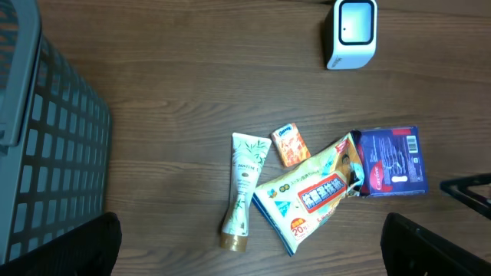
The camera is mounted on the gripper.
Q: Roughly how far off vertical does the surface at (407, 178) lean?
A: 86 deg.
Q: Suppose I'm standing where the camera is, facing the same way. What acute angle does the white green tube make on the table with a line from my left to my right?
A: 80 deg.
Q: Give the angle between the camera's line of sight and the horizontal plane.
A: 79 deg.
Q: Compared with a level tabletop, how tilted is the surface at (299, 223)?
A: 17 deg.
